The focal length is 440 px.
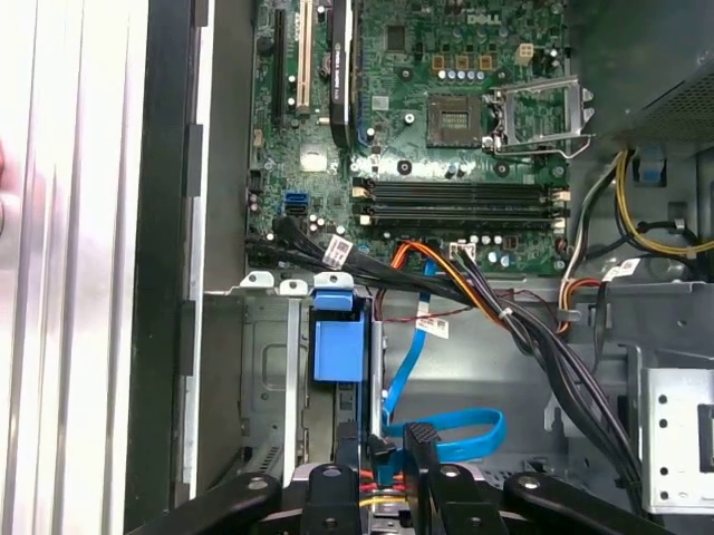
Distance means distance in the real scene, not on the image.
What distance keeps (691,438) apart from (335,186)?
10.26 inches

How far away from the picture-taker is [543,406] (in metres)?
0.34

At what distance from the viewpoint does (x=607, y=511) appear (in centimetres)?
9.7

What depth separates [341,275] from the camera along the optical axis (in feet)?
0.64

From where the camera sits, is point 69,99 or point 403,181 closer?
point 403,181

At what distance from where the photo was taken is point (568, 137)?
1.035ft

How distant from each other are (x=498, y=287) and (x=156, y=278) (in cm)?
24.9

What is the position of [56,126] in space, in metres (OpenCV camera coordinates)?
(-0.251, -0.123, 0.369)

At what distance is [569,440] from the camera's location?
32.8 centimetres

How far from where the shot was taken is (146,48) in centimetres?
18.7

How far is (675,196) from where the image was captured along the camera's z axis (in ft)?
1.14

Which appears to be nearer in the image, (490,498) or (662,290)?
(490,498)

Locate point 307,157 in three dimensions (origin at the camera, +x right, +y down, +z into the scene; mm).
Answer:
(-36, -89, 343)

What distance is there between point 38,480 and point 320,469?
1.169 feet

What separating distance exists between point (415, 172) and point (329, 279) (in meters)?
0.18

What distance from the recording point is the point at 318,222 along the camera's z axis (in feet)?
1.08

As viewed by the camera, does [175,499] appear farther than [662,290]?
No
